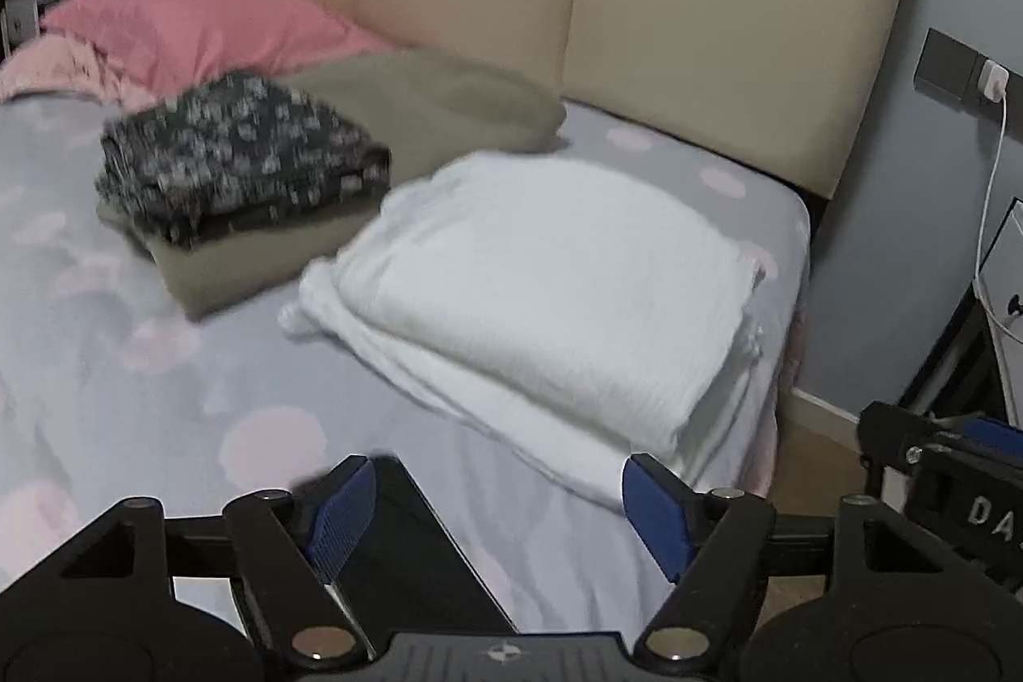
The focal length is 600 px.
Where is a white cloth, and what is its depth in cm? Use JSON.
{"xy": [559, 307], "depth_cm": 38.6}
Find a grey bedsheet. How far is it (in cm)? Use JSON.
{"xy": [30, 376], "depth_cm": 33.5}
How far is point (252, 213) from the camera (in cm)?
44.3
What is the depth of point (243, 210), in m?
0.439
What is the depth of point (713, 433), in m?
0.375
